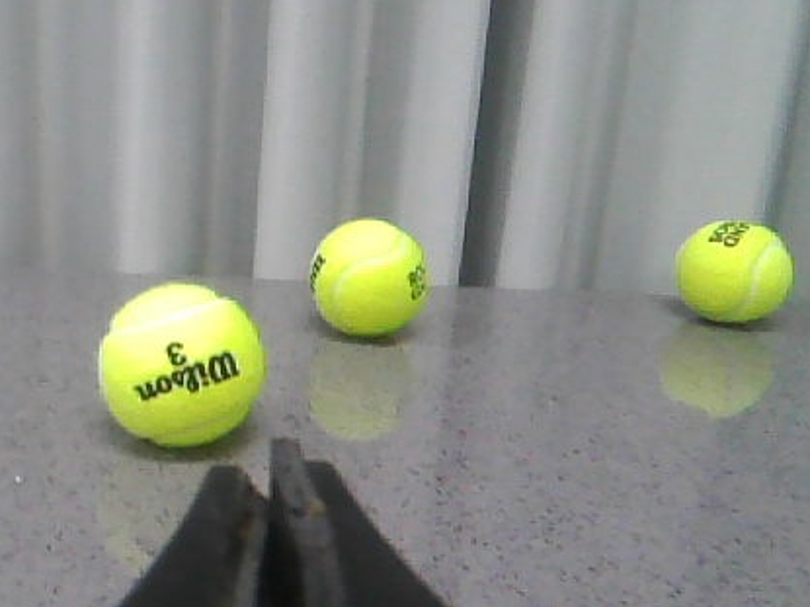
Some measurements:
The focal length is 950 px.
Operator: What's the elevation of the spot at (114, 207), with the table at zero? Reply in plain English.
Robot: Relative to the table, the height of the spot at (114, 207) is 4.1 cm.
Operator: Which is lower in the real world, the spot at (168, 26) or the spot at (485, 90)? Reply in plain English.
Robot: Of the spot at (168, 26) and the spot at (485, 90), the spot at (485, 90) is lower.
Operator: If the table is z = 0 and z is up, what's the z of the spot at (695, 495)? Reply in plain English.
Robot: Measured up from the table, the spot at (695, 495) is at 0.0 cm.
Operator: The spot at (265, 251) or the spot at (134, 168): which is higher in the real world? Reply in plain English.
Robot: Of the spot at (265, 251) and the spot at (134, 168), the spot at (134, 168) is higher.
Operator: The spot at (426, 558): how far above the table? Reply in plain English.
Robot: The spot at (426, 558) is 0.0 cm above the table.
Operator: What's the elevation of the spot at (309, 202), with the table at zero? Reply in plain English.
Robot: Relative to the table, the height of the spot at (309, 202) is 5.2 cm.
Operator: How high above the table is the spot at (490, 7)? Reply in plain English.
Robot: Relative to the table, the height of the spot at (490, 7) is 18.7 cm.
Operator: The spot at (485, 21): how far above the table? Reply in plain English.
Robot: The spot at (485, 21) is 17.8 cm above the table.
